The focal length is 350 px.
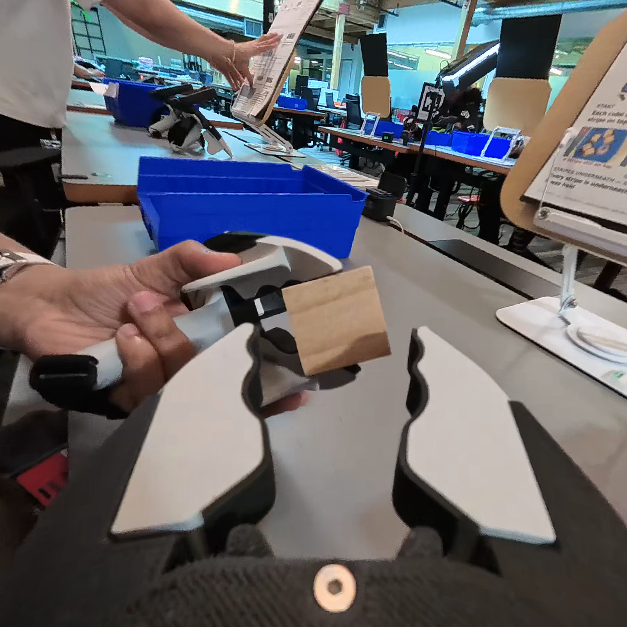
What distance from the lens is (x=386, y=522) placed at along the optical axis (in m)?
0.204

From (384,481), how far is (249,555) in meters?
0.200

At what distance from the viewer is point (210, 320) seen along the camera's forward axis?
21.8cm

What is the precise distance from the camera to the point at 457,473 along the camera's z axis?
67mm

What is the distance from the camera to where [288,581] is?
0.048 m

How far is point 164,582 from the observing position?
49mm

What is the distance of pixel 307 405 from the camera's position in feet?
0.938

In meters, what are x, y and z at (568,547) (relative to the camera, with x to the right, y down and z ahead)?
(0.044, 0.040, 0.053)

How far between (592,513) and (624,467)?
11.52 inches

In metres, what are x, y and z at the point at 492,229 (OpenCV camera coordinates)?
(1.210, -0.551, 2.332)

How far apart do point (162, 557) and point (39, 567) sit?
1.9cm

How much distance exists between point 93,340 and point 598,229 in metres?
0.422

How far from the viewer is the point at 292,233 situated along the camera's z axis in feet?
1.671

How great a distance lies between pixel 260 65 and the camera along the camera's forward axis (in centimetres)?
127.0

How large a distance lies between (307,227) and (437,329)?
235mm

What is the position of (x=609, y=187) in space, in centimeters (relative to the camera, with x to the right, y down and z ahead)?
(28.9, -12.1, 33.4)

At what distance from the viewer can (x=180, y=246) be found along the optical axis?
20.2cm

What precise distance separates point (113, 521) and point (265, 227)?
1.476 ft
